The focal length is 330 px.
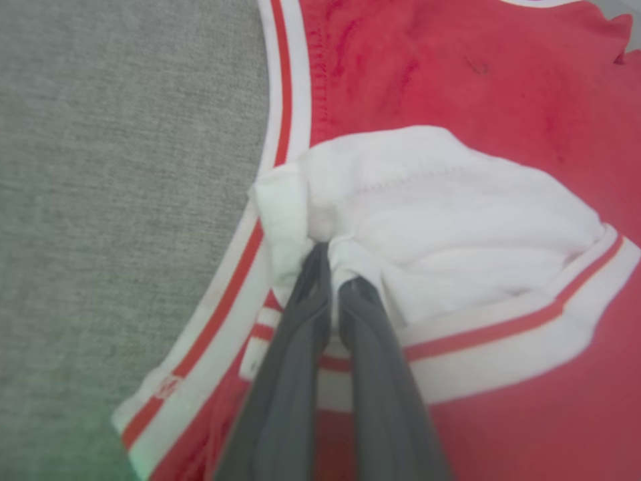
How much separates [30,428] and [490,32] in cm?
23.1

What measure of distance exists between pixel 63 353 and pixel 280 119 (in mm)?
92

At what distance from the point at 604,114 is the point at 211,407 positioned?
0.753 ft

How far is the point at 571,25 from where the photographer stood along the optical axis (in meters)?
0.174

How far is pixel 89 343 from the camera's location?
8.6cm

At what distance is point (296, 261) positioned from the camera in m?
0.097

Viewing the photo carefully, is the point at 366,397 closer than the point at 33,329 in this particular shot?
Yes

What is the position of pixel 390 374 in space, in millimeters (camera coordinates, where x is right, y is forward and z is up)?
(14, 63, -26)

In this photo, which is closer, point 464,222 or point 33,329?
point 33,329

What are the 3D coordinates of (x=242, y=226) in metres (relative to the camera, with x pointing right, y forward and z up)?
(-0.024, 0.102, 0.004)

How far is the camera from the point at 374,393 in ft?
0.201

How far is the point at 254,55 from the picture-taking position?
0.403 ft

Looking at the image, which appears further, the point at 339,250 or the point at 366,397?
the point at 339,250

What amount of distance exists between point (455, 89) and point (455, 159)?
42mm

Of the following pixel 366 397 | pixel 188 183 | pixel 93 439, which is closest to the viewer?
pixel 366 397

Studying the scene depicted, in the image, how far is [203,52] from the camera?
0.387 ft

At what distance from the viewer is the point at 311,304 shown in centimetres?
8.0

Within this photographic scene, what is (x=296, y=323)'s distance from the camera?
0.246 feet

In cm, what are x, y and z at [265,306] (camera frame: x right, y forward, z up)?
(-1.6, 9.5, -1.9)

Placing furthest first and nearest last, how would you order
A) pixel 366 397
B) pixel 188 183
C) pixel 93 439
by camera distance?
pixel 188 183 → pixel 93 439 → pixel 366 397

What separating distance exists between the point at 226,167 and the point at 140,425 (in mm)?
74

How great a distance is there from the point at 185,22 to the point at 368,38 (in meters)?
0.070

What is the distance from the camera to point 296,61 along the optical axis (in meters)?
0.123
